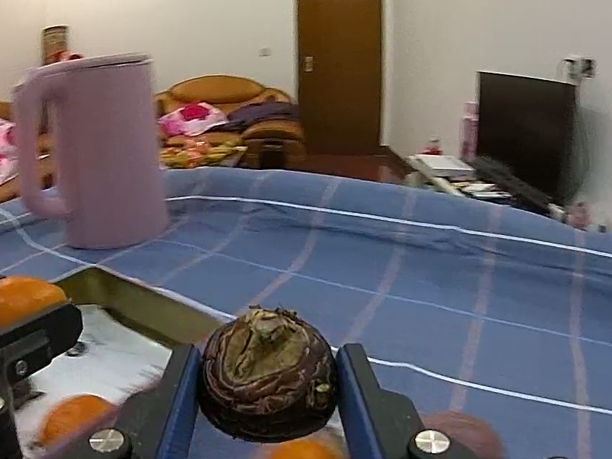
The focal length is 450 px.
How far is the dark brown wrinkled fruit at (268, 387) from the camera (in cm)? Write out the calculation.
Real span ~ 3.4 cm
Endpoints: (265, 441), (273, 310)
Apparent span = sqrt((273 - 265)**2 + (441 - 310)**2) = 131 px
Distance = focal length * real span / apparent span = 450 * 3.4 / 131 = 11.7 cm
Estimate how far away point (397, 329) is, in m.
0.331
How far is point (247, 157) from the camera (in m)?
3.206
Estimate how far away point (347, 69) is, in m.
4.215
